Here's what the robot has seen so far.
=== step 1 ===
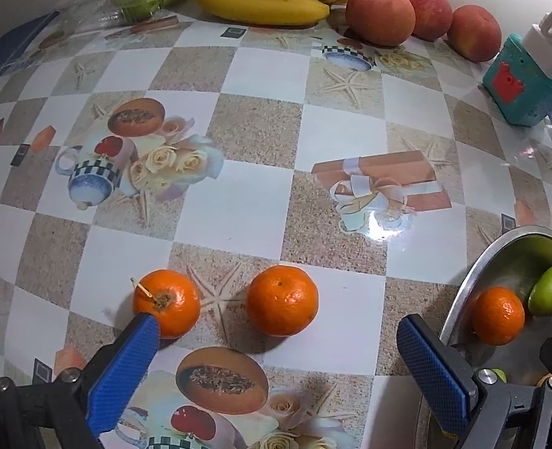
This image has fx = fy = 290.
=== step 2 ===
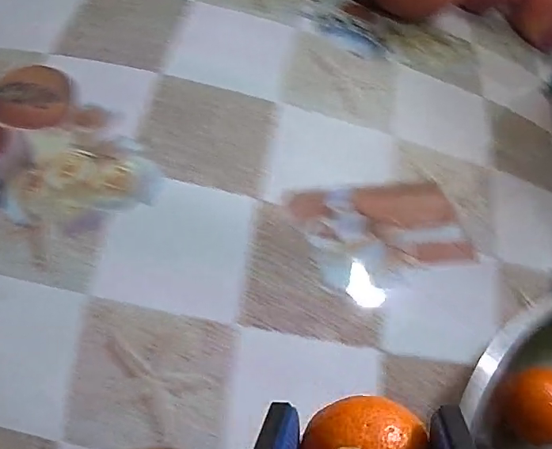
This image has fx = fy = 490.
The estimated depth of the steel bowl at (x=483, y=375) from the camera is 19 cm.
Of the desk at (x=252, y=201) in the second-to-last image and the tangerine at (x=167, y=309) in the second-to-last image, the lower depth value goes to the tangerine.
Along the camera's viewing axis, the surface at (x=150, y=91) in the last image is 25 cm out.
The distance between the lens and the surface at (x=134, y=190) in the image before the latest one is 18 cm.
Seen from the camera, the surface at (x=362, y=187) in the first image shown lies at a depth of 19 cm.
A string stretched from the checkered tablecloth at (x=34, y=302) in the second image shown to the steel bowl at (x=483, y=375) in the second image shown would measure 20 cm.
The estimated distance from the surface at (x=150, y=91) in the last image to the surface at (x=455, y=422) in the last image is 22 cm.
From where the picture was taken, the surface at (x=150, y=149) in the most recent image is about 23 cm away.
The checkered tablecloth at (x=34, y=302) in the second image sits 19 cm from the camera.
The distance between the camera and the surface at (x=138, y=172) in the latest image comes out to 23 cm.
